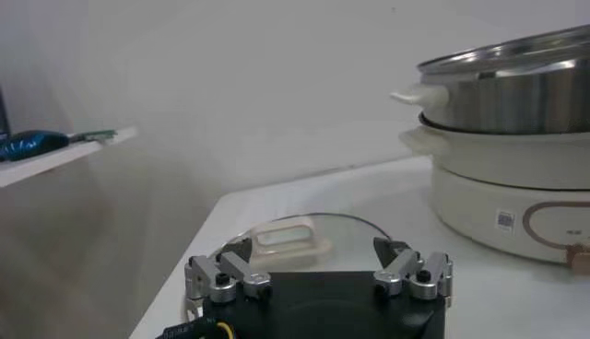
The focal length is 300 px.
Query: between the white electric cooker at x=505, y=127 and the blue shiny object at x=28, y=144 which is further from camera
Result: blue shiny object
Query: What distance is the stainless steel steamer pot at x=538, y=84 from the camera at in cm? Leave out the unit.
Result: 25.9
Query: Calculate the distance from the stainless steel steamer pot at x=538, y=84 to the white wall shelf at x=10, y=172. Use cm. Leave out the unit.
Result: 60.0
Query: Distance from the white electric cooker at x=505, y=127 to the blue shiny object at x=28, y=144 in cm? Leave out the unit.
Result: 65.3
